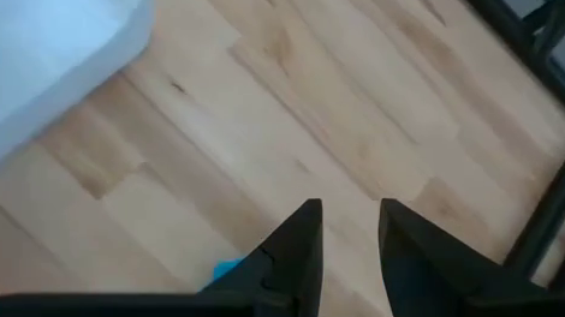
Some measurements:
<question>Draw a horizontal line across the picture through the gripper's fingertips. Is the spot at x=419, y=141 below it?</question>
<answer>No.</answer>
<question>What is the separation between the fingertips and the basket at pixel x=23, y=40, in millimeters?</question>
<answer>Something like 312 mm.</answer>
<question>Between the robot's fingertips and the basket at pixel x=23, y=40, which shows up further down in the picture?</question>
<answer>The robot's fingertips are further down in the picture.</answer>
